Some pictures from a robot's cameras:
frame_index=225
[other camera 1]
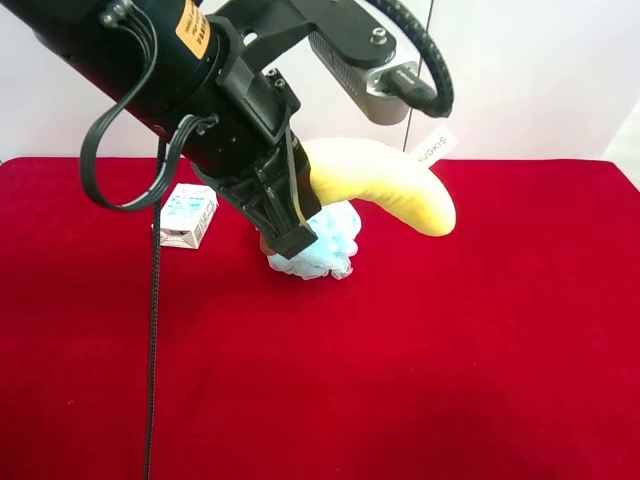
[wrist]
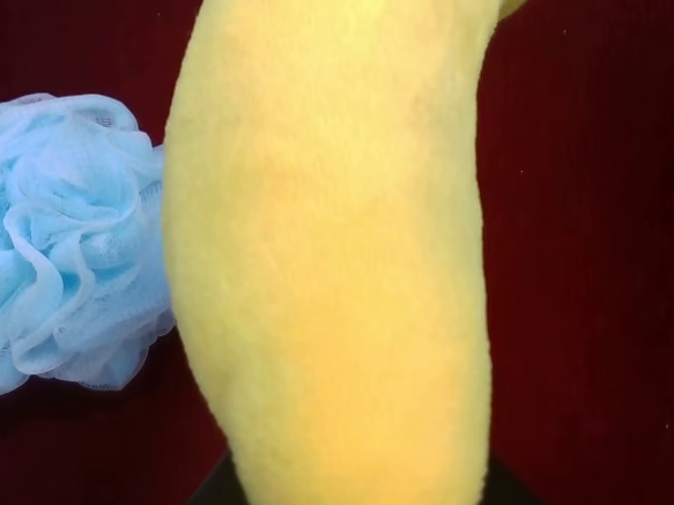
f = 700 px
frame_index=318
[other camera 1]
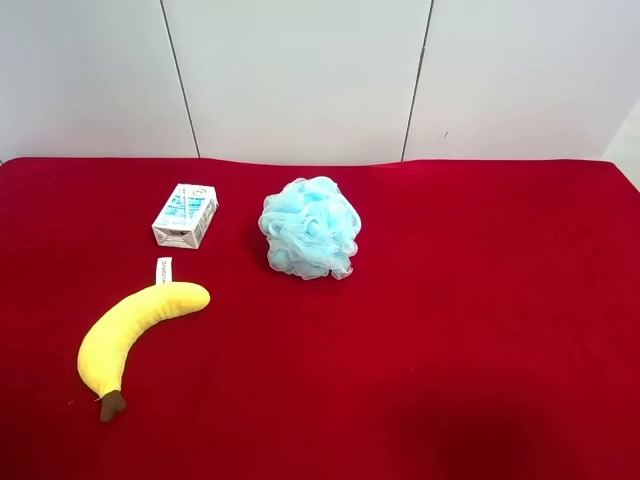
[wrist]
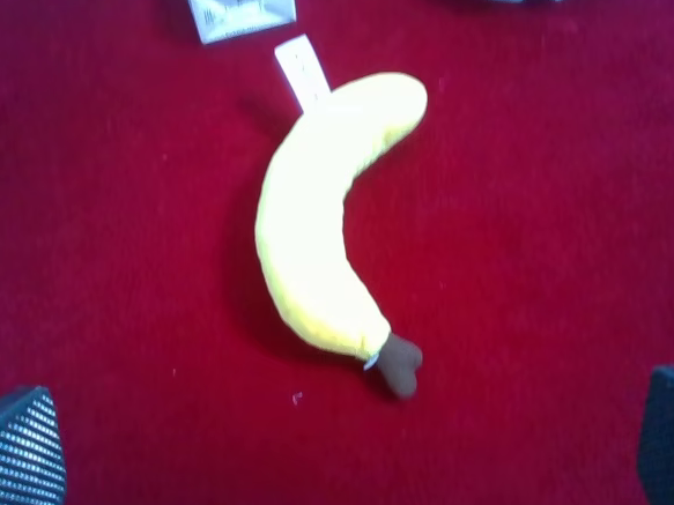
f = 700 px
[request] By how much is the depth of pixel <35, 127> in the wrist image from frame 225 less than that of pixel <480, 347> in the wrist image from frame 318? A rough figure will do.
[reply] 8 centimeters.
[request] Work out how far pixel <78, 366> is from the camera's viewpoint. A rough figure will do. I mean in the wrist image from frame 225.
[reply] 29 centimeters.
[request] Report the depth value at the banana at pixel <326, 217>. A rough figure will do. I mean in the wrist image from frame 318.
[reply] 36 centimeters.
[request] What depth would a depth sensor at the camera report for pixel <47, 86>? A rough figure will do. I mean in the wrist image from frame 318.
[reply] 44 centimeters.
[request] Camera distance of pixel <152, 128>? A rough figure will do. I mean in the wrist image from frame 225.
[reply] 38 centimeters.
